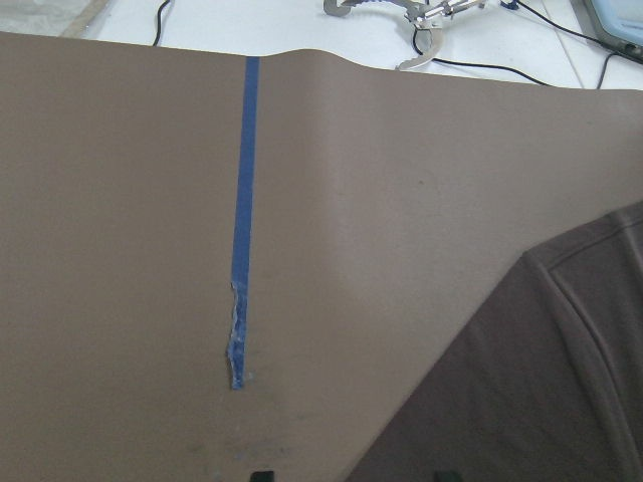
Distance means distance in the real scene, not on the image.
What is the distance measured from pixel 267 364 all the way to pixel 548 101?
1.055 feet

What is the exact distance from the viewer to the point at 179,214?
0.286 metres

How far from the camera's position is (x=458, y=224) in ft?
1.025

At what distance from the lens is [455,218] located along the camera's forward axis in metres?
0.315

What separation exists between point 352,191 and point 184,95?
0.463 ft

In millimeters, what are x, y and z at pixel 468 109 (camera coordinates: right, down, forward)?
(117, -107, 374)

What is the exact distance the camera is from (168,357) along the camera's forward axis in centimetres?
24.1

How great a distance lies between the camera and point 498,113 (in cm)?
37.7

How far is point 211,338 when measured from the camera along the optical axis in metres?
0.249

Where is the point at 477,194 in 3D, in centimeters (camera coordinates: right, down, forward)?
(10.9, -3.5, 32.9)

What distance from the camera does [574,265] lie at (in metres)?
0.307

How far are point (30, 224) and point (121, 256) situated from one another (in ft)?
0.186

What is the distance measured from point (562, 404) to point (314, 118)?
24.3 cm

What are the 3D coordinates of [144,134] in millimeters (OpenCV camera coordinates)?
(-119, -74, 314)

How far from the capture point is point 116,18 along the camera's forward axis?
1.729 feet

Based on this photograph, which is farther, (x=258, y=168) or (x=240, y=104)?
(x=240, y=104)

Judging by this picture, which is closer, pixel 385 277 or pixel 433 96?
pixel 385 277

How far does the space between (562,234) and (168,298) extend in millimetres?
260

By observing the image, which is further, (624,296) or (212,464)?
(624,296)

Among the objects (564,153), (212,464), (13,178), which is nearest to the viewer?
(212,464)

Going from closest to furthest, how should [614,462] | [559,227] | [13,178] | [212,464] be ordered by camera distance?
[212,464]
[614,462]
[13,178]
[559,227]

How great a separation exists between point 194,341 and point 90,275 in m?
0.070

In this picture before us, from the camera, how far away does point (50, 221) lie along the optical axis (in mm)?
271
